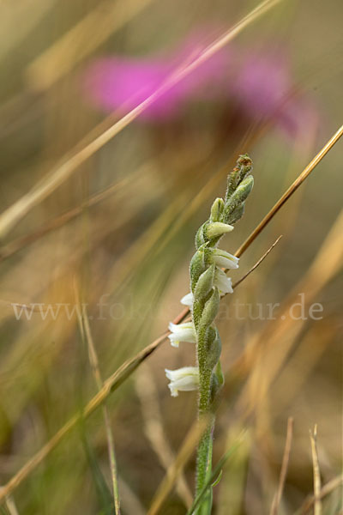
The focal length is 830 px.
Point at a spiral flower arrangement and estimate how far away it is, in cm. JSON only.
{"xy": [209, 309], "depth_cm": 16.5}
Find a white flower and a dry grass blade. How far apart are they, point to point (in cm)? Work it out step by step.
White flower: at (183, 379), depth ~ 17.3 cm
Dry grass blade: at (105, 408), depth ~ 18.3 cm
Offset across the image ~ 1.9 cm
Depth offset = 18.3 - 17.3 = 1.0 cm
Total distance = sqrt(offset across the image**2 + depth offset**2) = sqrt(1.9**2 + 1.0**2) = 2.1 cm
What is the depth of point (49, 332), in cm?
24.5
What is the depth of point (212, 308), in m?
0.17
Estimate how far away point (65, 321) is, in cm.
25.3
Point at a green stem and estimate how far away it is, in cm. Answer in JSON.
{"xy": [204, 441], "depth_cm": 16.8}
